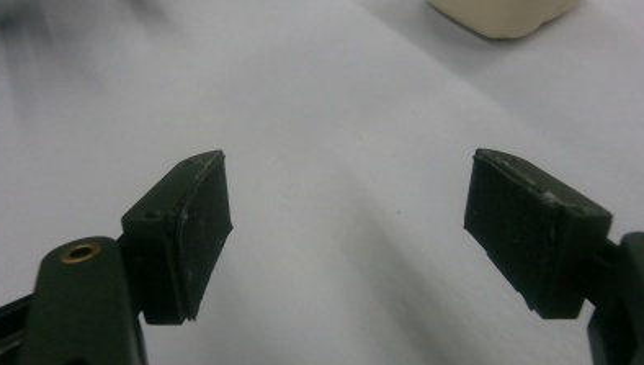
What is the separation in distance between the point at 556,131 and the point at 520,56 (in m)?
0.06

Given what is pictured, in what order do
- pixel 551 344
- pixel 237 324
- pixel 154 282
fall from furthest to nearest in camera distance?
pixel 237 324
pixel 551 344
pixel 154 282

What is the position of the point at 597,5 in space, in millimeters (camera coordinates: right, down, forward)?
(162, -104, 207)

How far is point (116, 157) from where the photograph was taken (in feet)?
0.68

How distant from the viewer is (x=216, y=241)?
96 mm

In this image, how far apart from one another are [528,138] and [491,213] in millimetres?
93

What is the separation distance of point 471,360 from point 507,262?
2.12 inches

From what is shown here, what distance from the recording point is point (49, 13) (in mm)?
317

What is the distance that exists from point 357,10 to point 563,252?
0.708ft

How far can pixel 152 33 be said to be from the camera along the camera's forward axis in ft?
0.89

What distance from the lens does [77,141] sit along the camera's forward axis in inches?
8.68

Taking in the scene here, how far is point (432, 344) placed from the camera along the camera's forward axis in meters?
0.13

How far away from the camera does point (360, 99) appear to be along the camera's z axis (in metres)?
0.20

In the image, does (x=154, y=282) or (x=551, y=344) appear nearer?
(x=154, y=282)

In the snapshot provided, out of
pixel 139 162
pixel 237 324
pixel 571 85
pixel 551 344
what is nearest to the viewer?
pixel 551 344

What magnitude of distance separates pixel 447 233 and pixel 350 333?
0.06 m

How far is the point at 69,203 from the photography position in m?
0.19

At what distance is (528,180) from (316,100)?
0.457ft

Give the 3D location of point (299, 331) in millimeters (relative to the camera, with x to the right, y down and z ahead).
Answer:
(-9, 58, 138)

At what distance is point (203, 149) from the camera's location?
198 millimetres

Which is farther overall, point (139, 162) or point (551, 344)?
point (139, 162)

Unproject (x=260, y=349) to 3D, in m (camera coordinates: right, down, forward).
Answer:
(-0.024, 0.065, 0.137)

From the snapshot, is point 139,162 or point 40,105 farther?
point 40,105
